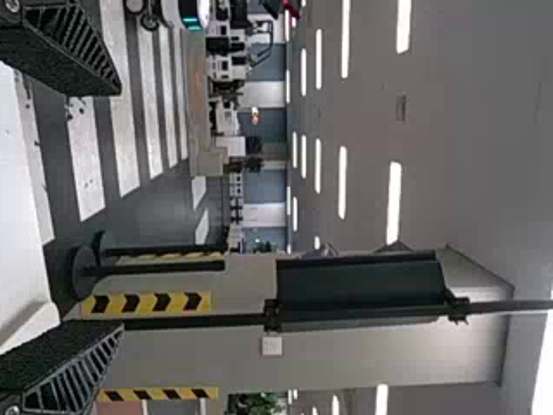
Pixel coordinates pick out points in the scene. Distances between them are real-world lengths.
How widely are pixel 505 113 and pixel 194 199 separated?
531.7 cm

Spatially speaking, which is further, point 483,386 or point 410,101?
point 410,101

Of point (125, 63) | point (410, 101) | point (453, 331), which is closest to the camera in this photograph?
point (453, 331)

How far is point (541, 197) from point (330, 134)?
18.350 feet

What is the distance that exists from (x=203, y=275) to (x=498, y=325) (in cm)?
199.7

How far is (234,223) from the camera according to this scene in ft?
45.610

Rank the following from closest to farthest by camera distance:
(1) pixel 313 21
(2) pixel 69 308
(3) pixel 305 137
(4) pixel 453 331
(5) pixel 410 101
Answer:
(2) pixel 69 308 → (4) pixel 453 331 → (5) pixel 410 101 → (1) pixel 313 21 → (3) pixel 305 137

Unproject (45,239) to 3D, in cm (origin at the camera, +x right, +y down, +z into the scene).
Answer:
(-119.4, 16.6, 189.0)

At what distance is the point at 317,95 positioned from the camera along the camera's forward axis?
859.4 centimetres

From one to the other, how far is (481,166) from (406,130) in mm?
1355

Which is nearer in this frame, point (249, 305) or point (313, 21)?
point (249, 305)

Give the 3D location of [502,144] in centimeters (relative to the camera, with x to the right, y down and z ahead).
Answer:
(145.3, -40.8, 245.7)

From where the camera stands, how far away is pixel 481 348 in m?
2.504

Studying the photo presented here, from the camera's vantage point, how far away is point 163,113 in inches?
177.34

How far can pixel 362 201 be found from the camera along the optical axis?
5.584 m

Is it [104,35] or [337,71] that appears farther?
[337,71]

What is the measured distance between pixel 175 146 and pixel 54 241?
344.5 centimetres

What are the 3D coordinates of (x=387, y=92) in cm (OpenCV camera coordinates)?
(129.9, -134.6, 442.1)

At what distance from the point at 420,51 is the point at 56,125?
10.412ft

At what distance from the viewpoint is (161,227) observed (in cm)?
431.3

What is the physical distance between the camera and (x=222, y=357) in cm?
235.6

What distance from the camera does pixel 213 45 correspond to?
334.58 inches

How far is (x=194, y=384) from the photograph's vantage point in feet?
7.790
